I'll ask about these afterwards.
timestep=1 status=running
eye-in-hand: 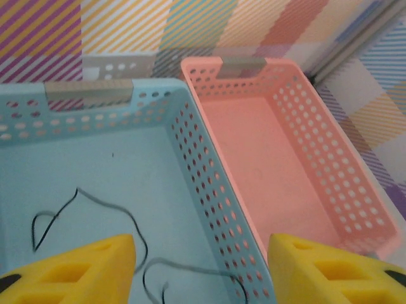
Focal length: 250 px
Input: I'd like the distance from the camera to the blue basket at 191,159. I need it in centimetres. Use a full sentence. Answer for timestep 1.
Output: Looking through the camera, the blue basket at 191,159 is about 29.6 centimetres away.
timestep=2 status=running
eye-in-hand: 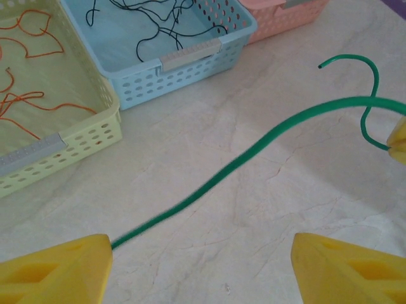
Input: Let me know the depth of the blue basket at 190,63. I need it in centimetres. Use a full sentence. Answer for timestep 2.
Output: The blue basket at 190,63 is at a depth of 31.6 centimetres.
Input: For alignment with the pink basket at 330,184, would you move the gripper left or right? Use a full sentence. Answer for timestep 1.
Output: The lateral correction needed for the pink basket at 330,184 is to the right.
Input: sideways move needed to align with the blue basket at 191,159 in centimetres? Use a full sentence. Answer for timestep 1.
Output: I need to move sideways to line up with the blue basket at 191,159, and the move is 1.0 centimetres to the left.
